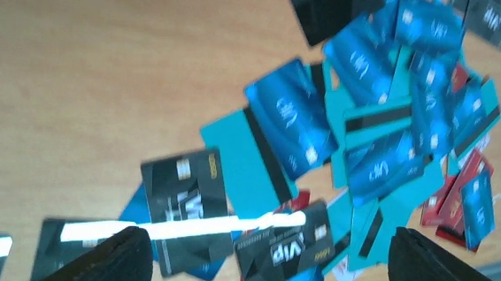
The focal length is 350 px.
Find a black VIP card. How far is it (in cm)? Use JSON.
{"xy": [273, 254], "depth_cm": 27.7}
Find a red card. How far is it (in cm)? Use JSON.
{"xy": [450, 214], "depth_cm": 36.9}
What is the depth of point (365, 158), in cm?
30.3
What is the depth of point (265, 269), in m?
0.28
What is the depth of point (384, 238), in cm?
32.9
